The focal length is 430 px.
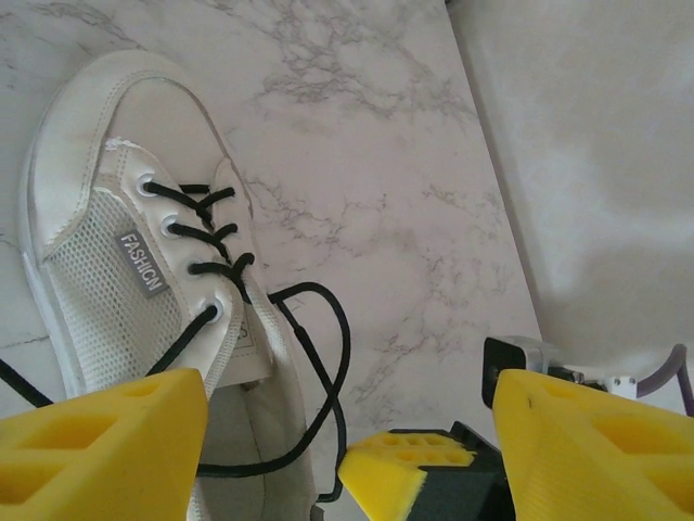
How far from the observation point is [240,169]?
26.9 cm

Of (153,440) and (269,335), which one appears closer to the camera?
(153,440)

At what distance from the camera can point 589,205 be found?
555 mm

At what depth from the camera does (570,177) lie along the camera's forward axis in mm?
567

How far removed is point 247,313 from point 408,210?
0.254 meters

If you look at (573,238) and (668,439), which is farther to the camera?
(573,238)

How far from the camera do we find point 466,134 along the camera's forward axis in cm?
54.0

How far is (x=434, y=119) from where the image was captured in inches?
18.99

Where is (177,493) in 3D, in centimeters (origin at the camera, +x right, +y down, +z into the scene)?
(-3.3, 4.5, 8.1)

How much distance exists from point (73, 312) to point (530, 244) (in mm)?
588

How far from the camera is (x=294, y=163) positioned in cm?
30.5

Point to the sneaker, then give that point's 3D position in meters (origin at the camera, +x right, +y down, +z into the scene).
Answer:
(99,240), at (-0.092, -0.007, 0.158)

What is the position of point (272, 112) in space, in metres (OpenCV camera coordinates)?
(-0.052, -0.104, 0.301)

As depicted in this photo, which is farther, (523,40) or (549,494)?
(523,40)

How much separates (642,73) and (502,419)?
58.0cm

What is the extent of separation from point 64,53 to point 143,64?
5.4cm

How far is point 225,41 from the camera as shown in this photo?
285 millimetres

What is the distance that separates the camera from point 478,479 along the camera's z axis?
190 mm
